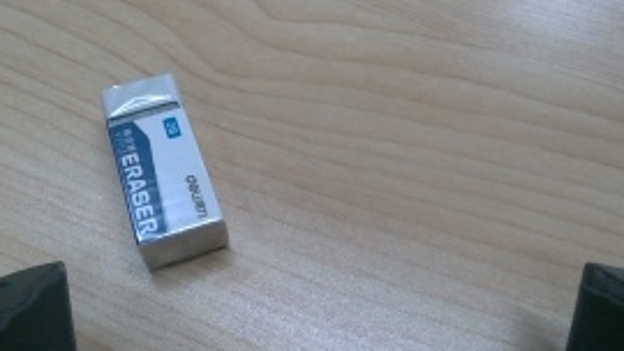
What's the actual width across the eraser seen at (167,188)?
approx. 1.7 cm

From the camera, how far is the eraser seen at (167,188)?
approx. 10.2 cm

